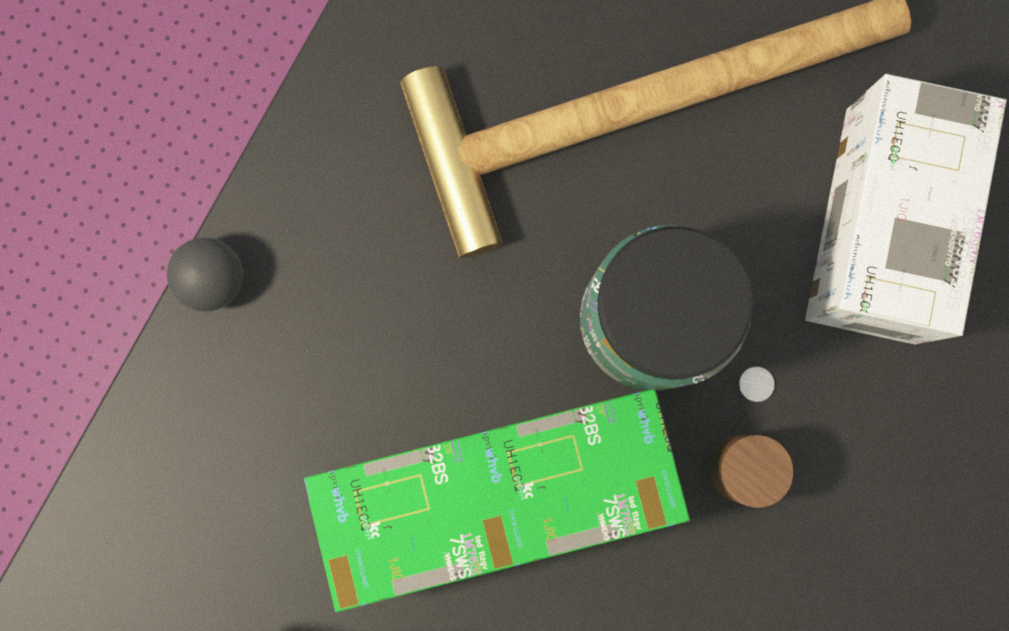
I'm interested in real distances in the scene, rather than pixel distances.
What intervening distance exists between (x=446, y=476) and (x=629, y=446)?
0.322ft

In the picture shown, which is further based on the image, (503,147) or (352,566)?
(503,147)

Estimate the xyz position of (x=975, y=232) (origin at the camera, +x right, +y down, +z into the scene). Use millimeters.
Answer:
(251, -44, 648)

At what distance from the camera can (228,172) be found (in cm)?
165.5

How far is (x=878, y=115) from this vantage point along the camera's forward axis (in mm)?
654

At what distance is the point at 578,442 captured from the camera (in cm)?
64.5

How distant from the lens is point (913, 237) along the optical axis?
0.648 metres

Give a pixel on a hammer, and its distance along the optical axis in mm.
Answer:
[613, 108], 706 mm

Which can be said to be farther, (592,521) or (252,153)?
(252,153)

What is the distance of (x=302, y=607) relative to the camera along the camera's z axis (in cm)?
70.6

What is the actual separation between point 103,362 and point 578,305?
1.083 metres

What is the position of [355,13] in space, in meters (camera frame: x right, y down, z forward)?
(-0.091, -0.183, 0.737)

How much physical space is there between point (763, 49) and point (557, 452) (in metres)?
0.267

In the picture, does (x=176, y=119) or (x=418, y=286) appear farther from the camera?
(x=176, y=119)

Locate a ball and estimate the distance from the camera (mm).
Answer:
(204,274), 681 mm

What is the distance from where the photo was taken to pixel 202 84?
5.466 feet

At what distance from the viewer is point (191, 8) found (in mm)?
1675

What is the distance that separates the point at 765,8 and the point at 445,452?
33.4cm

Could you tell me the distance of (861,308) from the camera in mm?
645
